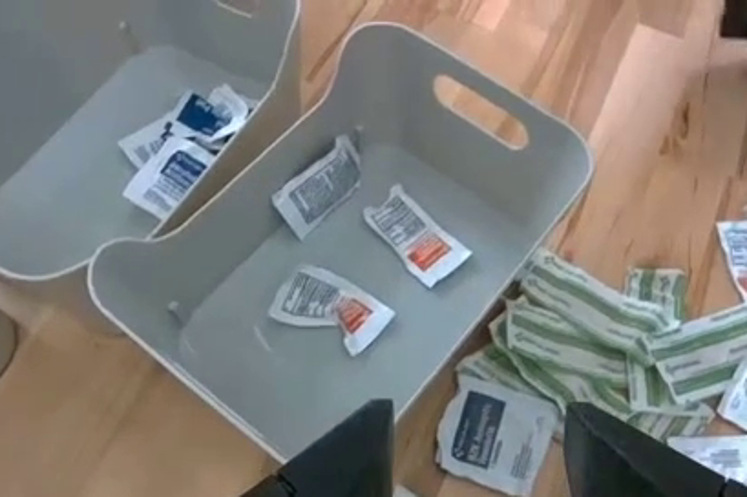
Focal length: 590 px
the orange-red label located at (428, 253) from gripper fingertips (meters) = 0.226
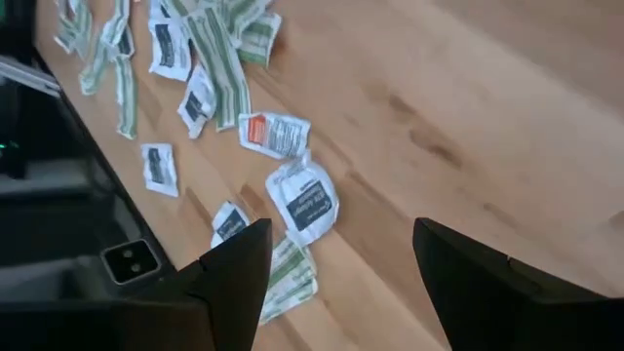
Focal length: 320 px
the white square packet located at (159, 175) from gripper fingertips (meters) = 0.268
